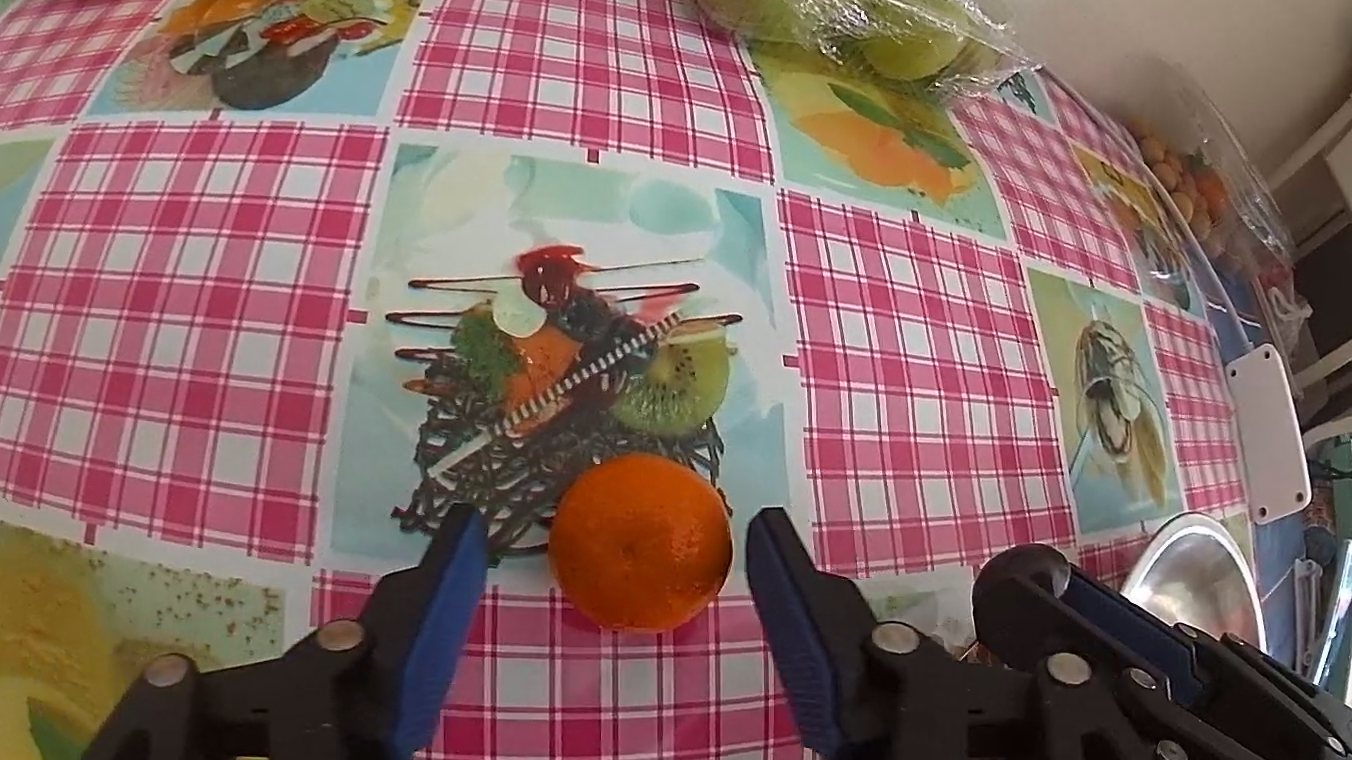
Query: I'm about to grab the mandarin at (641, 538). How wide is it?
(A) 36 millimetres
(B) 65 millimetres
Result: A
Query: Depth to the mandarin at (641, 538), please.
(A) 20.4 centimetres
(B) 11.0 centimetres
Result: B
